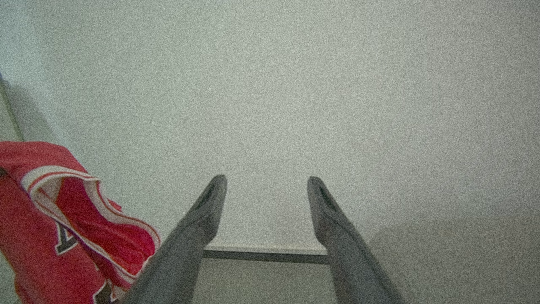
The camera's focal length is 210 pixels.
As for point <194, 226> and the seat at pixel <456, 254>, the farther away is the seat at pixel <456, 254>.
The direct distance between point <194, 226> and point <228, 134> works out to 0.58 m.
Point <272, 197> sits 0.68 m from the camera.
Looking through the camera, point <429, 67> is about 0.48 m away.
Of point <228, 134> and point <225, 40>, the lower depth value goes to point <225, 40>.
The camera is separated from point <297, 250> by 0.73 m.
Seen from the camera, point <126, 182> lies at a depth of 0.77 m.
